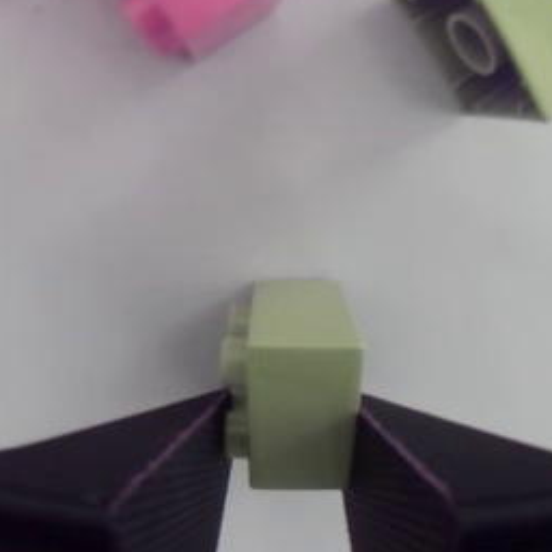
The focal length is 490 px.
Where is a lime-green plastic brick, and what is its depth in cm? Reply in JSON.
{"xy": [292, 346], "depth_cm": 8.1}
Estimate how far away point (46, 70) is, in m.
0.09
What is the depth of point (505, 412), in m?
0.13
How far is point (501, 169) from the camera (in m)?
0.11
